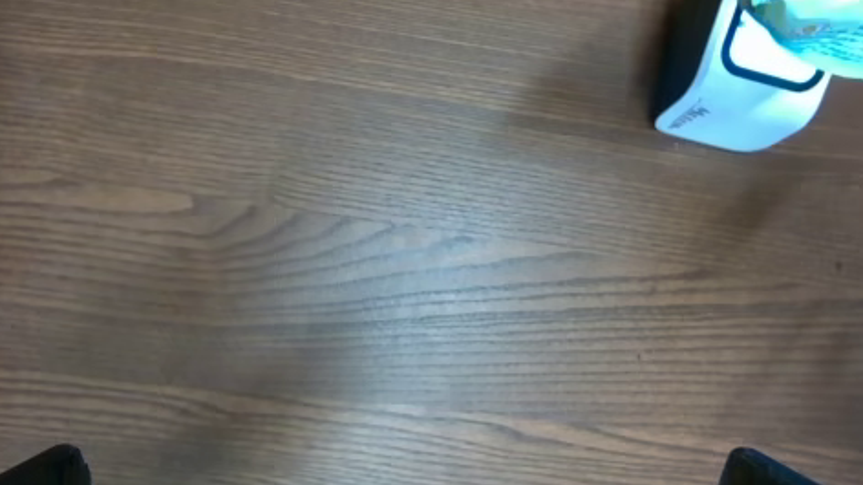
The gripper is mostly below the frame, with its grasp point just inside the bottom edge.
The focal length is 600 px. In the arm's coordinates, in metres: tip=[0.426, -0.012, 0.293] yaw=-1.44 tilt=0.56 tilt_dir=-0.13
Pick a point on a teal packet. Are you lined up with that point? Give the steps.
Teal packet: pixel (856, 4)
Where the gripper would land: (319, 359)
Offset right in the picture ≈ 0.211 m
Offset up in the picture ≈ 0.158 m
Picture right, in the arm's axes = (cos(yaw), sin(yaw)) = (cos(-1.44), sin(-1.44)) = (0.130, -0.991)
Picture up, in the arm's axes = (-sin(yaw), cos(yaw)) = (0.991, 0.130)
Move = offset right × picture right + offset up × picture up = 0.211 × (0.130, -0.991) + 0.158 × (0.991, 0.130) = (0.184, -0.189) m
New position = tip + move = (0.426, -0.012) + (0.184, -0.189) = (0.610, -0.201) m
Distance to move = √(0.184² + (-0.189)²) = 0.264 m
Lined up (within 0.02 m)? 0.264 ≥ 0.02, so no
